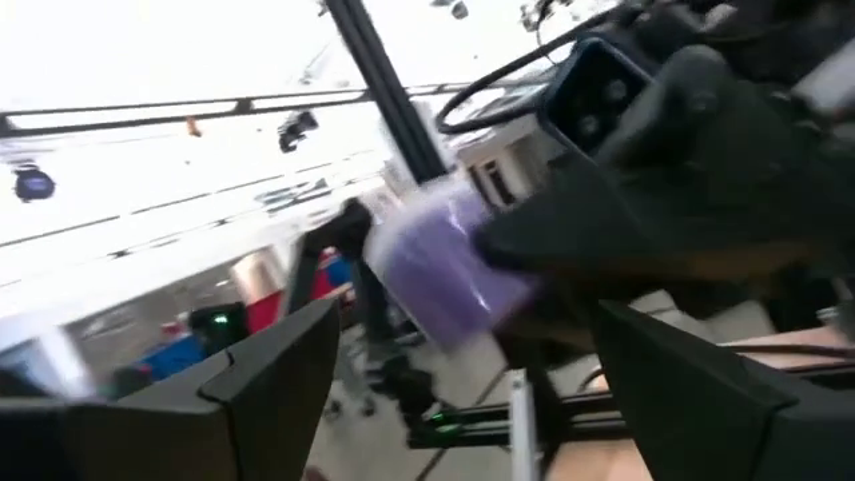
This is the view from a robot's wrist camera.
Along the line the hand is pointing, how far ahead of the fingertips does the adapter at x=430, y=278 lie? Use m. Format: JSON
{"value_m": 0.01}
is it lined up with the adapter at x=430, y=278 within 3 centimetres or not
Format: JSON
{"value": true}
